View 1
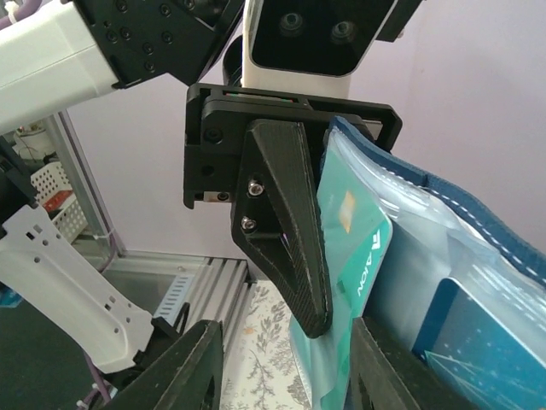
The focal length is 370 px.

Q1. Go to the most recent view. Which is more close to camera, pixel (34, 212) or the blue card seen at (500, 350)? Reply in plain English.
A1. Comparing pixel (34, 212) with the blue card seen at (500, 350), the nearer to the camera is the blue card seen at (500, 350).

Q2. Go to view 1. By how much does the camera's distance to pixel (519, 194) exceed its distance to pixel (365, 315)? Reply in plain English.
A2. Subtracting the depth of pixel (365, 315) from that of pixel (519, 194) gives 45.2 cm.

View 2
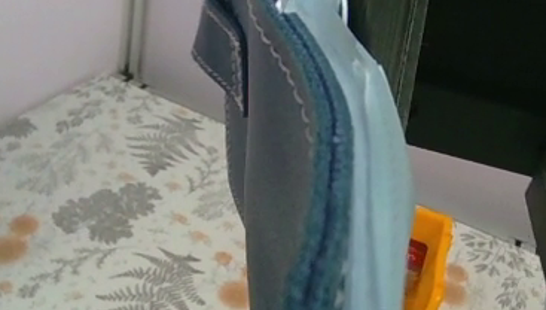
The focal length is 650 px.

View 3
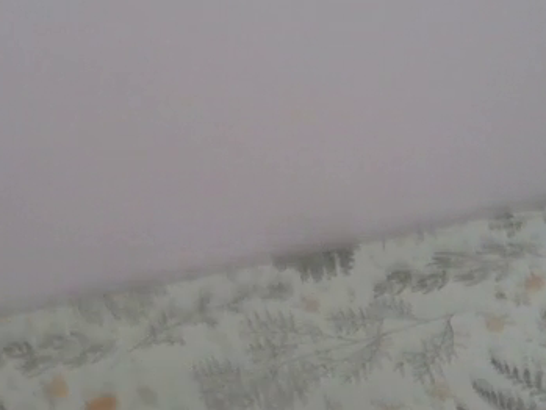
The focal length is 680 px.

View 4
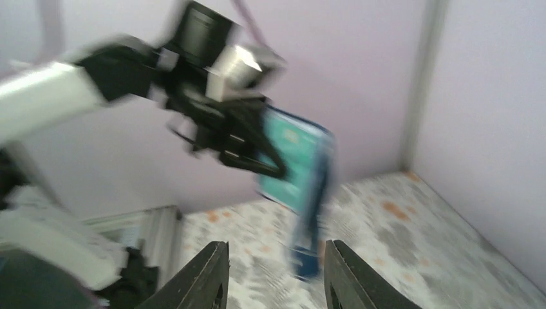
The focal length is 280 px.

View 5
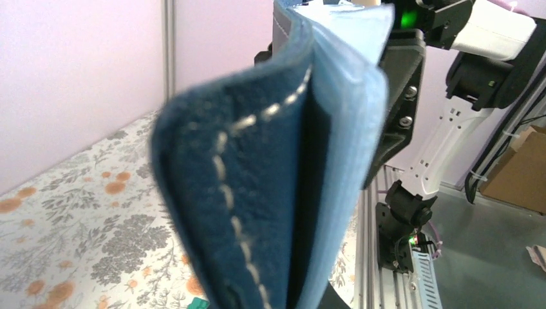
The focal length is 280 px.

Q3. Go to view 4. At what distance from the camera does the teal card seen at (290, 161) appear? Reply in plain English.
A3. From the lens, the teal card seen at (290, 161) is about 28.0 cm away.

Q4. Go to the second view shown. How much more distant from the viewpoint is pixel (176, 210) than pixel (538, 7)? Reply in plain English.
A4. Seen from the camera, pixel (176, 210) lies further off than pixel (538, 7) by about 62.1 cm.

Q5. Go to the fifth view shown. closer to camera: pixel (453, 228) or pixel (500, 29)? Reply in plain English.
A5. Between pixel (453, 228) and pixel (500, 29), the one closer to the camera is pixel (500, 29).

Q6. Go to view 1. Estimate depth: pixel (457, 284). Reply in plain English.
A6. Looking through the camera, pixel (457, 284) is about 6.9 cm away.

